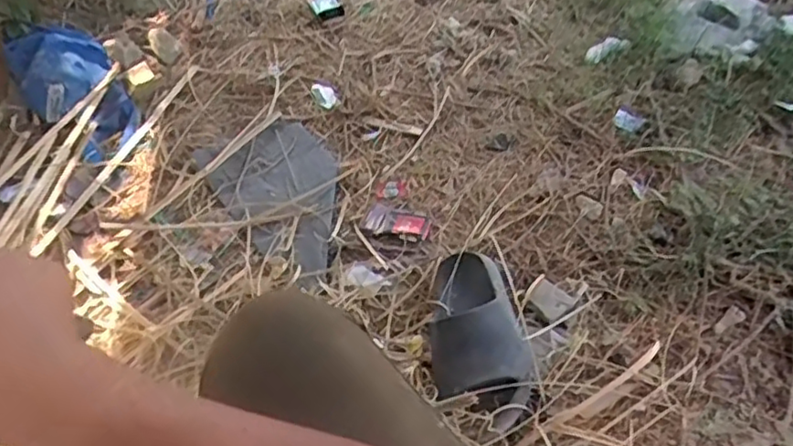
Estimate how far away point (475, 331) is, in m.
0.852
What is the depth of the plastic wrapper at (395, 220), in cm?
107.4
